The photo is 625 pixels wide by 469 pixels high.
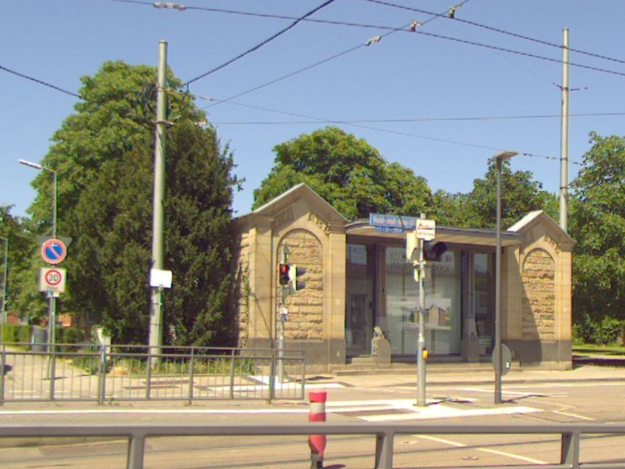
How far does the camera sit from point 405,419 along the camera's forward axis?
11684 millimetres

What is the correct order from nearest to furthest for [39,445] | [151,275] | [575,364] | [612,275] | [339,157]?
[39,445], [151,275], [575,364], [612,275], [339,157]

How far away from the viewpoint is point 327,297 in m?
23.4

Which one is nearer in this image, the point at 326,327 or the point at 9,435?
the point at 9,435

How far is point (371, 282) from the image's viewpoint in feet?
81.0

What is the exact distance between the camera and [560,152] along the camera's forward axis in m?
29.2

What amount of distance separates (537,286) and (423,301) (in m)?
4.48

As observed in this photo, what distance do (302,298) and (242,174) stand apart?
158 inches

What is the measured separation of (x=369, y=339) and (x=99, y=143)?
18.8m

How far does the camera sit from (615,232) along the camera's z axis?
2961 cm

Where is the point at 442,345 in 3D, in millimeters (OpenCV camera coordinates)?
(4383, 3571, 25925)

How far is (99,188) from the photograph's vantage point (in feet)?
77.7

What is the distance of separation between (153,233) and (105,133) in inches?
624

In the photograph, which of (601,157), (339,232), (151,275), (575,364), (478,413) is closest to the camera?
(478,413)

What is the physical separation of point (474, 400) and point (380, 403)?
189cm

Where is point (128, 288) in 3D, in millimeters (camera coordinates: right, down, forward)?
(-5549, 1617, 24591)

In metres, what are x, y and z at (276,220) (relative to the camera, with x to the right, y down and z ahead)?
(-1.00, -0.39, 23.06)

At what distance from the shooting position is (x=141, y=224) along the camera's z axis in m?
22.5

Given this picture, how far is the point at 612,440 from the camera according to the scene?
9367 mm

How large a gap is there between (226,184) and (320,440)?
1557cm

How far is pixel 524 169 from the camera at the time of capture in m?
39.0

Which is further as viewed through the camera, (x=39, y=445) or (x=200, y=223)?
(x=200, y=223)

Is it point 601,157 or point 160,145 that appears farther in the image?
point 601,157
